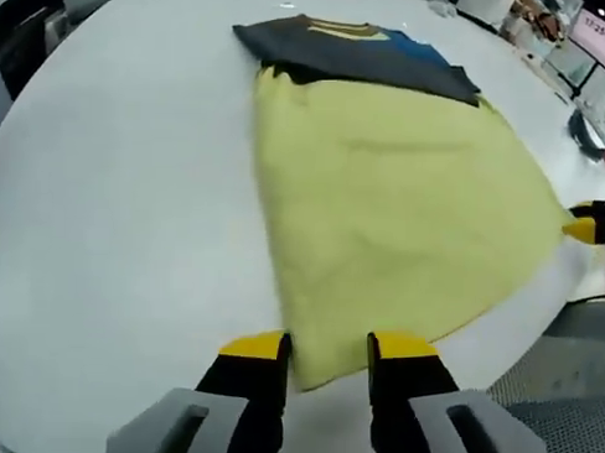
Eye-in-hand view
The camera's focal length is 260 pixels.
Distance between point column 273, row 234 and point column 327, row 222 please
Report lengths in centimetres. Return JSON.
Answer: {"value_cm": 3.3}
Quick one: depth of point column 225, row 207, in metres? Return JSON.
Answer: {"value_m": 0.154}
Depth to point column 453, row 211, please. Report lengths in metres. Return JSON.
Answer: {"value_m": 0.178}
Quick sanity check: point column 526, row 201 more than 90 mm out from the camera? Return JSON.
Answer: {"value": true}
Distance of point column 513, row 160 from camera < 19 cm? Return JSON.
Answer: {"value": false}
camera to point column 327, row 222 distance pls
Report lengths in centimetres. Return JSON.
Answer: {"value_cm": 15.6}
